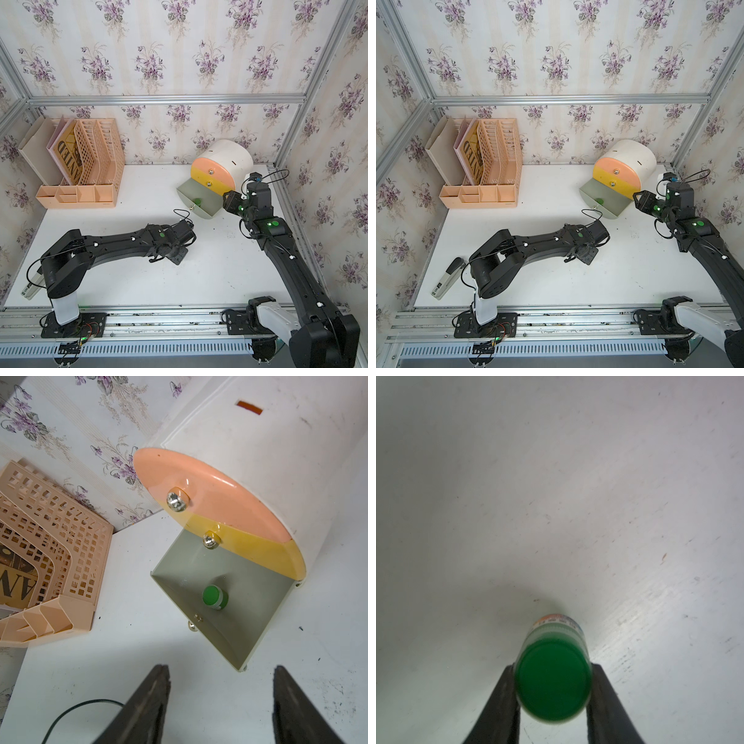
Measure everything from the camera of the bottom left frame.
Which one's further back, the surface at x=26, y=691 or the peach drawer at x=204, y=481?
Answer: the surface at x=26, y=691
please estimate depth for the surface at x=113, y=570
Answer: 0.625 m
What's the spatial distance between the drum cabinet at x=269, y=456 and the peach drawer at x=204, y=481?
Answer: 0.051 m
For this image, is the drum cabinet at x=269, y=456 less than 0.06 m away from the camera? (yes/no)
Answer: no
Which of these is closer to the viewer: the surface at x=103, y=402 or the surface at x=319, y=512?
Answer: the surface at x=319, y=512
